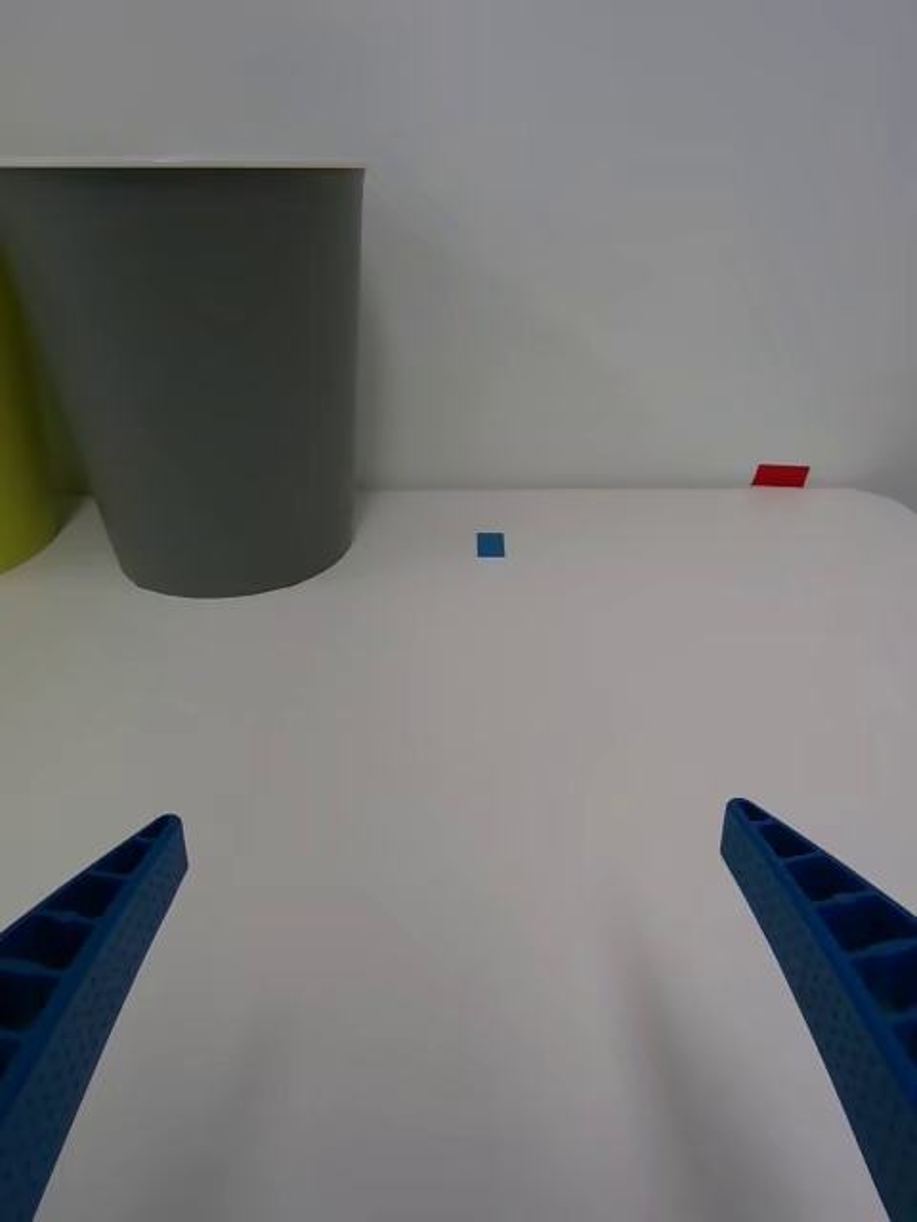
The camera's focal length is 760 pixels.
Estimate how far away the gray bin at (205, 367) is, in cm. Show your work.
Actual span ≈ 22.7 cm
Edge pixels: (181, 168), (181, 594)
Span in pixels = 594 − 168 = 426 px
Depth = focal length × actual span ÷ span in pixels = 760 × 22.7 ÷ 426 = 40.5 cm
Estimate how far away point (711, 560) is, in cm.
50.4
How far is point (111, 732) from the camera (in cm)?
34.3
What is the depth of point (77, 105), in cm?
47.2
